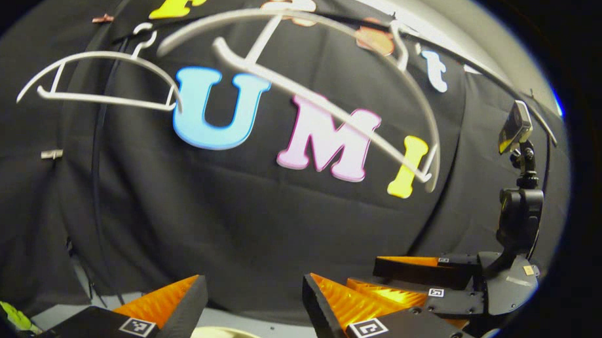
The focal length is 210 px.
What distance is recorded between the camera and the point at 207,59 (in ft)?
1.902

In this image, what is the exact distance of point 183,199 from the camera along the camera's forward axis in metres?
0.595

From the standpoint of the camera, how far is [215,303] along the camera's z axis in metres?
0.722

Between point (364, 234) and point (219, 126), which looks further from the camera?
point (364, 234)

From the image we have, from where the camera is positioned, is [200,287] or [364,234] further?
[364,234]

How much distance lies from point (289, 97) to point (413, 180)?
586mm

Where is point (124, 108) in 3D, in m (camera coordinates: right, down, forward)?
(-0.560, -0.244, 0.480)

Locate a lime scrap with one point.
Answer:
(16, 316)

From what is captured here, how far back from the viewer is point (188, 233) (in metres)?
0.618

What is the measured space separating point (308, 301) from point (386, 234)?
78.5 cm

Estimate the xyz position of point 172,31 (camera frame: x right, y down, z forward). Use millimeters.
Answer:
(-445, -630, 527)

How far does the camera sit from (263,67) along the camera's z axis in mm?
635

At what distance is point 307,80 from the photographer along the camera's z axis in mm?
680

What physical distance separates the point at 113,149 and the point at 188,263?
0.563 meters

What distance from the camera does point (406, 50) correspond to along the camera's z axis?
29.07 inches

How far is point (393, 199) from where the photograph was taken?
0.758 m

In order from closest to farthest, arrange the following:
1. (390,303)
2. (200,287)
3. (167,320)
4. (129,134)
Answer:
(167,320)
(390,303)
(200,287)
(129,134)

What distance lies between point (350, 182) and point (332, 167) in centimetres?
8.9
